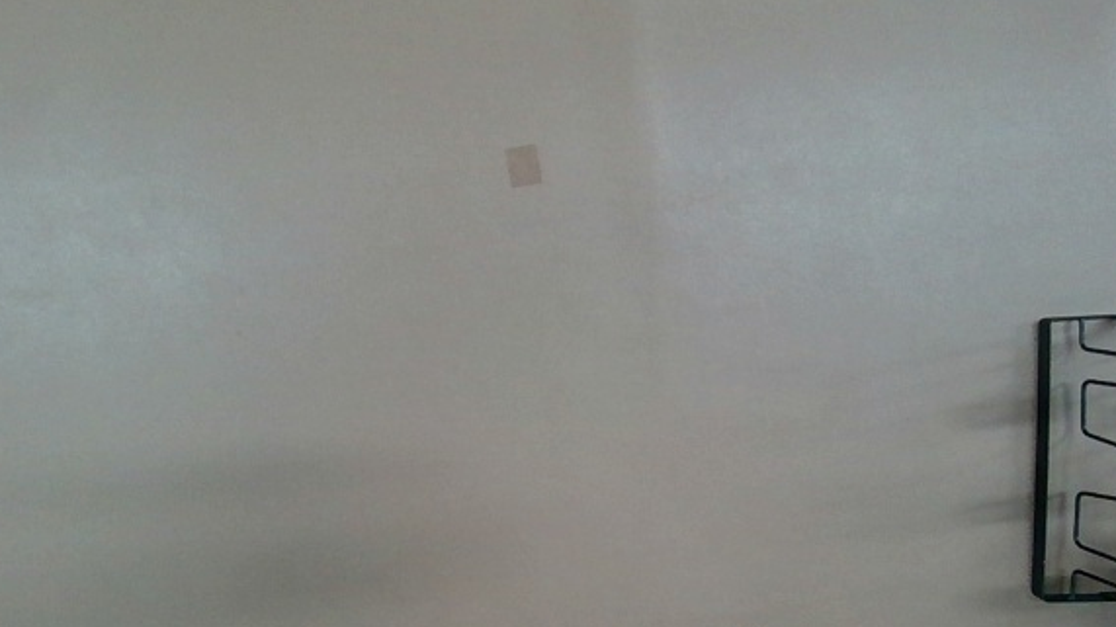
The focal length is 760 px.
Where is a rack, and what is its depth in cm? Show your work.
Pixel: (1103, 524)
Endpoints: (1103, 315), (1103, 600)
Apparent size = 600 − 315 = 285 px
True size ≈ 22.7 cm
Depth = focal length × true size ÷ apparent size = 760 × 22.7 ÷ 285 = 60.5 cm
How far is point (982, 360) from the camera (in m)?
0.586
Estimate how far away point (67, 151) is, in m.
0.565
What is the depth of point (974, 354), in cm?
58.5
